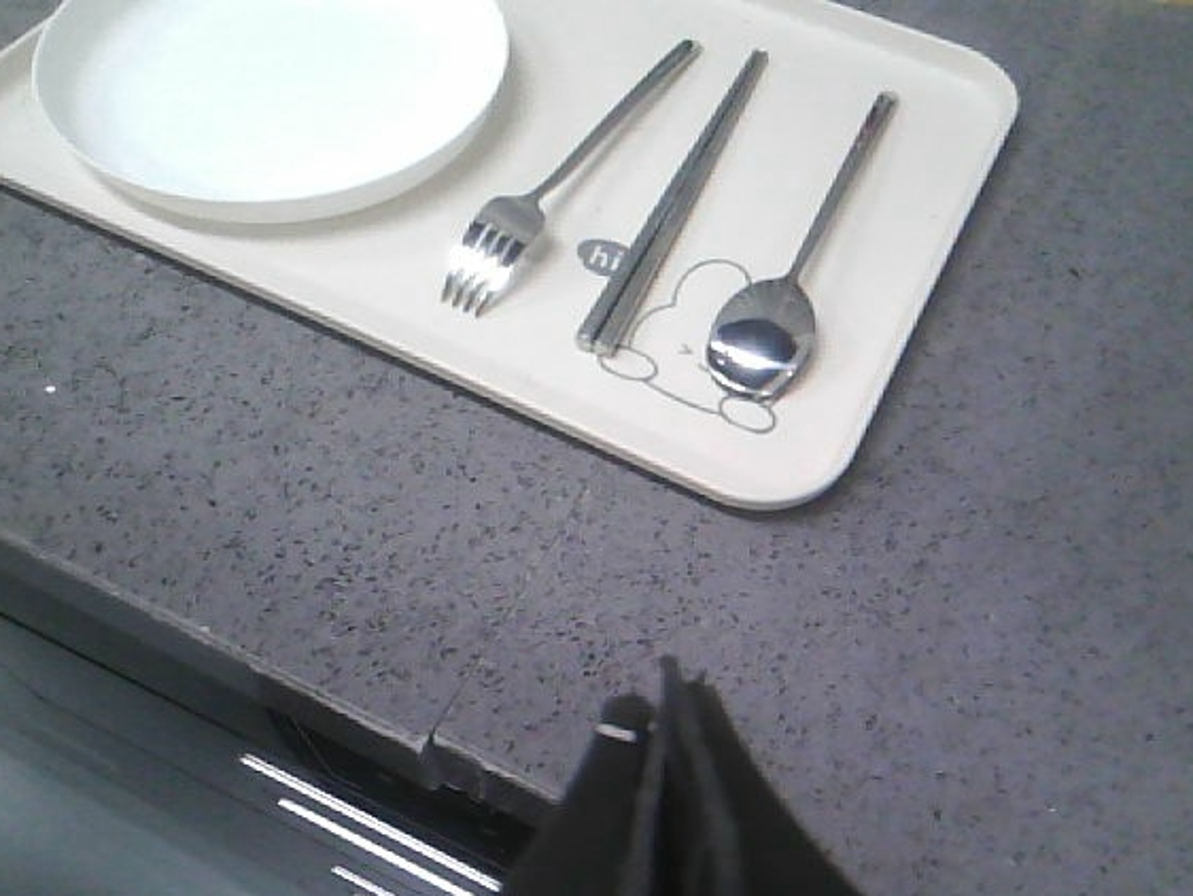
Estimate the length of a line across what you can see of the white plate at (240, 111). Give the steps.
True size ≈ 16.9 cm
Opposite edges: (45, 111), (485, 111)
Size in pixels = 485 - 45 = 440 px
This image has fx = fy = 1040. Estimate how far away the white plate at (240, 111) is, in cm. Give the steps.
Distance from the camera = focal length · true size / size in pixels = 1040 · 16.9 / 440 = 39.9 cm
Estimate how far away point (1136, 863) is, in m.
0.288
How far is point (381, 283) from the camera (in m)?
0.385
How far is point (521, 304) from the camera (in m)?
0.384
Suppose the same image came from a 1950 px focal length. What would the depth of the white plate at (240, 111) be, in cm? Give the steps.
Distance from the camera = focal length · true size / size in pixels = 1950 · 16.9 / 440 = 74.9 cm
